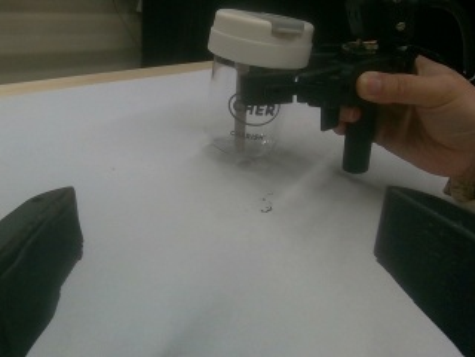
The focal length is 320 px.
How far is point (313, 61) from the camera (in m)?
0.288
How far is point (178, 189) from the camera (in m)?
0.261
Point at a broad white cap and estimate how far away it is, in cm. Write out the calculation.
Location: (261, 40)
Edge pixels: (211, 31), (311, 48)
Span in pixels = √((311 - 211)² + (48 - 31)²) = 101 px
Physical span ≈ 7.7 cm
Distance from the camera = focal length · physical span / span in pixels = 320 · 7.7 / 101 = 24.4 cm
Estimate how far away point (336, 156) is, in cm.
35.3
